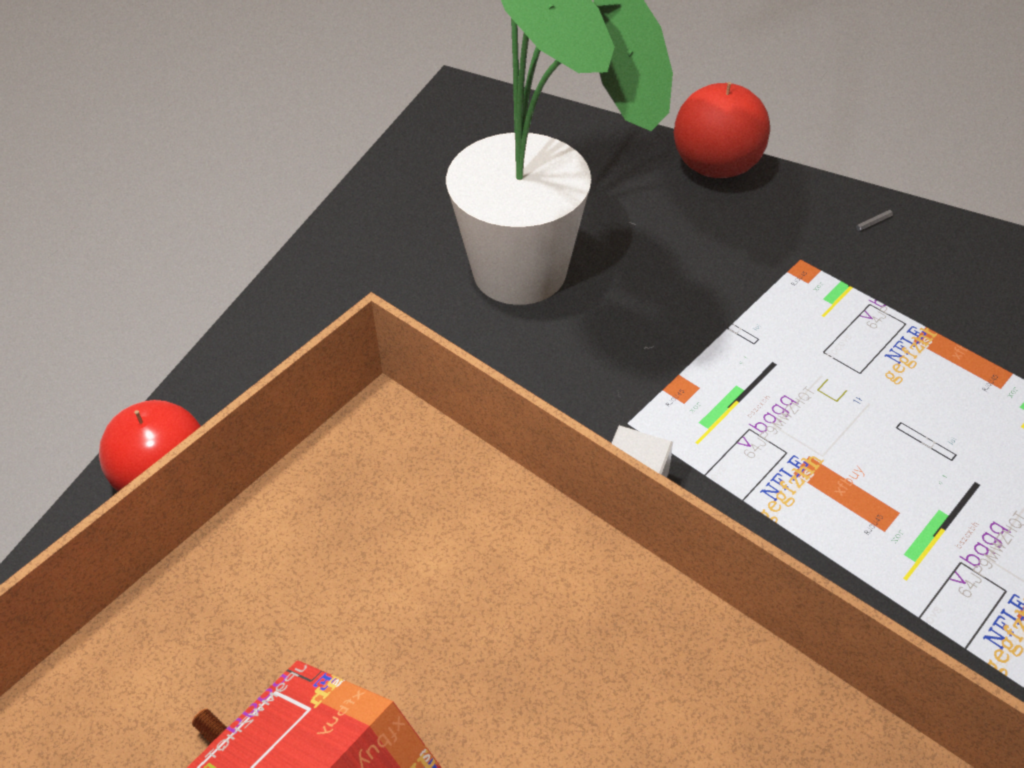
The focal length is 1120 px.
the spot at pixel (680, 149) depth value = 0.89m.
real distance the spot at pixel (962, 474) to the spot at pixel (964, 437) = 0.03m.
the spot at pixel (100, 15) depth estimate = 2.41m.
